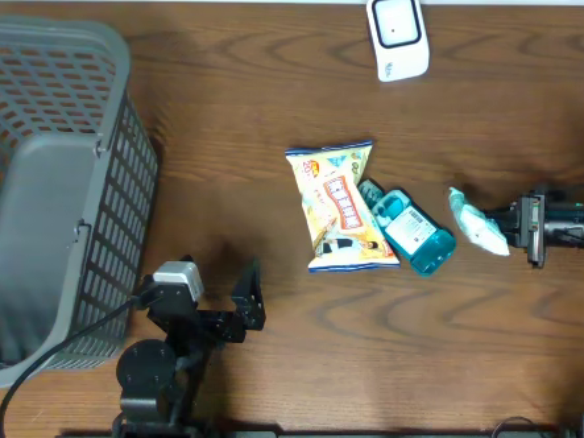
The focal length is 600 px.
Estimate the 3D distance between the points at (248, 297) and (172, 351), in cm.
11.7
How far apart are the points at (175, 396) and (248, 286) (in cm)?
14.5
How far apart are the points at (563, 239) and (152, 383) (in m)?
0.501
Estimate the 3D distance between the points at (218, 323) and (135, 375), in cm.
12.4
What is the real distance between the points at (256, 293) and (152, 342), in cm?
16.4
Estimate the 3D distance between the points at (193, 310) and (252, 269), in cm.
8.4
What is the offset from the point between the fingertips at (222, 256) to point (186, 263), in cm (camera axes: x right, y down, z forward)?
-4.7, 0.9, 0.7
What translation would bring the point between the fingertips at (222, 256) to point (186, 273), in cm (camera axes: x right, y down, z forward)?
-4.8, 2.3, 0.9
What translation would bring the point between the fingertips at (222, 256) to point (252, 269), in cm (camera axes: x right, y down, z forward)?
4.5, 1.4, -3.7
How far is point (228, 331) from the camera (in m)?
0.704
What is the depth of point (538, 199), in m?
0.739
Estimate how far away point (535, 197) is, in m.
0.740
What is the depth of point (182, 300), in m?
0.699
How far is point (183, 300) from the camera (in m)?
0.698
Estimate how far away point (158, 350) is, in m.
0.596
